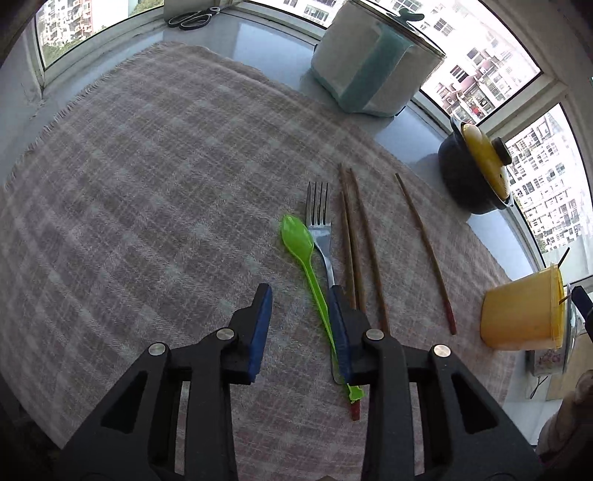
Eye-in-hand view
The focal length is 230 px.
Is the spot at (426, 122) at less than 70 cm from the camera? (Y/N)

Y

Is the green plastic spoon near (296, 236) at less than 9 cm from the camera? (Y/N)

N

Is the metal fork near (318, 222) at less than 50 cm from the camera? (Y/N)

Y

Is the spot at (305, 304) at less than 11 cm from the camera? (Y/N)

N

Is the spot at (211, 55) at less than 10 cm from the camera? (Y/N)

N

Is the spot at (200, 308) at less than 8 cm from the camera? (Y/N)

N

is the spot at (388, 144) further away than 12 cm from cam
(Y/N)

Y

